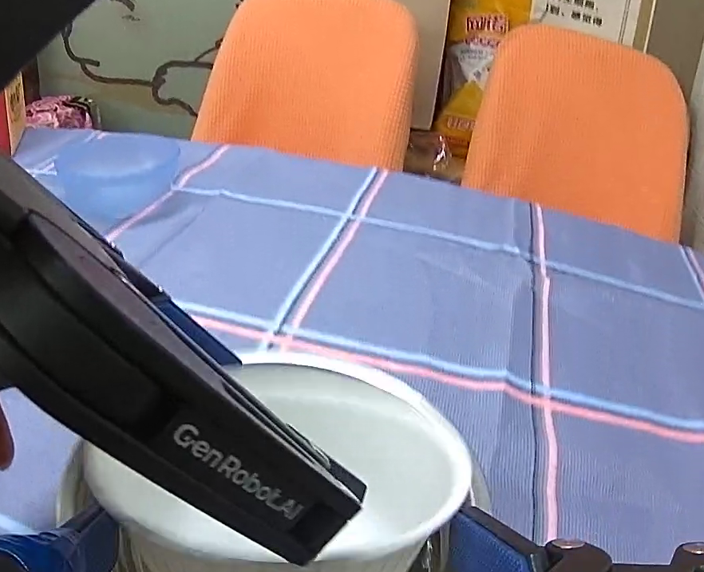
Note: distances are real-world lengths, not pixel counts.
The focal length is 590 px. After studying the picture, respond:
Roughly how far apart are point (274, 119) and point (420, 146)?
337 millimetres

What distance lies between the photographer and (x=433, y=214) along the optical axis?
0.491 meters

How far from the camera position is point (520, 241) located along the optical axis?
0.471 m

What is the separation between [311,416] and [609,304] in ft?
1.015

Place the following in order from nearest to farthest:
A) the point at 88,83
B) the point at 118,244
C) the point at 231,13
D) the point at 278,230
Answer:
the point at 118,244, the point at 278,230, the point at 231,13, the point at 88,83

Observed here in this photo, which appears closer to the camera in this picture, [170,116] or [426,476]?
[426,476]

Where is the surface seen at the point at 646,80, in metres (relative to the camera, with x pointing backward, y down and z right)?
(-0.847, -0.346, 0.481)

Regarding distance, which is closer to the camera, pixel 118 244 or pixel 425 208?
pixel 118 244

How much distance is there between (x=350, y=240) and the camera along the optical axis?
436mm

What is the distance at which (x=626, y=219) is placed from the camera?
0.889m

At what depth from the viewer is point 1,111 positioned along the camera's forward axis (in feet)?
1.667

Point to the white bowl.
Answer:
(370,476)

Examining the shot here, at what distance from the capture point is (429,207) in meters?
0.503

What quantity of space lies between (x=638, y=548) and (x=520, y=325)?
0.551 feet

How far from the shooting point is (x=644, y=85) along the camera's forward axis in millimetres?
848

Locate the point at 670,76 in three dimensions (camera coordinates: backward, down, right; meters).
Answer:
(-0.841, -0.359, 0.527)

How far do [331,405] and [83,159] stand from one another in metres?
0.400

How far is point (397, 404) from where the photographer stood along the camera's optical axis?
0.535ft
